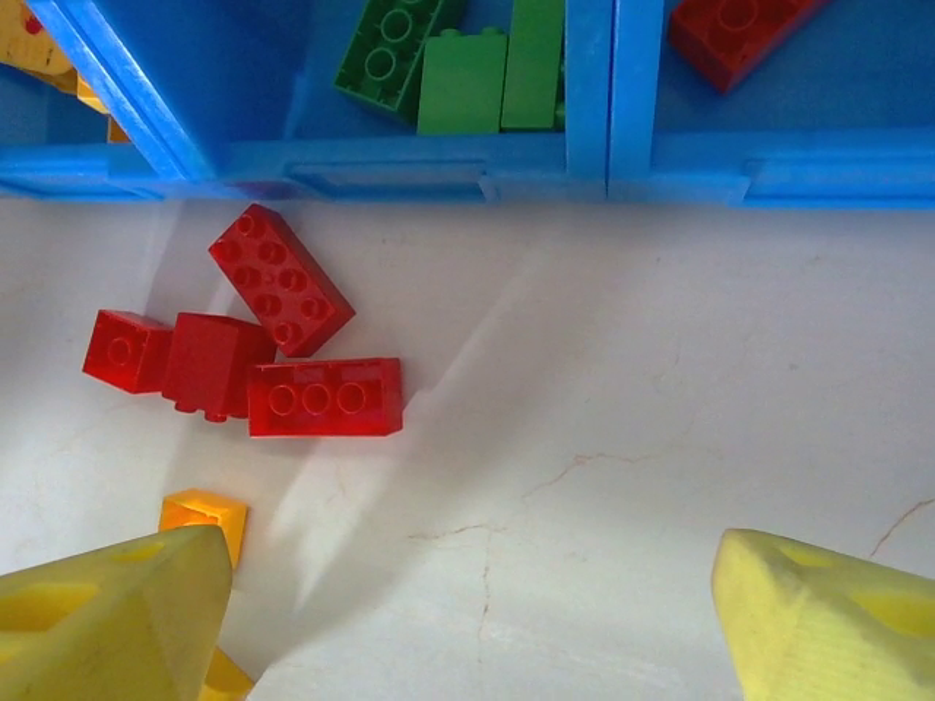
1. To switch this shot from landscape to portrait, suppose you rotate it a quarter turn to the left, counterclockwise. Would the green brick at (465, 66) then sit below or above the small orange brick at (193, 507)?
Above.
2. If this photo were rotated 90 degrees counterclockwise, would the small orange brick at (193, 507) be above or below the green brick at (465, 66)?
Below.
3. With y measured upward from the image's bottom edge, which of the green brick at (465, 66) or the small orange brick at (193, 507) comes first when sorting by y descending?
The green brick.
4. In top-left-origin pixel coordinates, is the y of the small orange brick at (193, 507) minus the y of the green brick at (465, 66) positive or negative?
Positive.
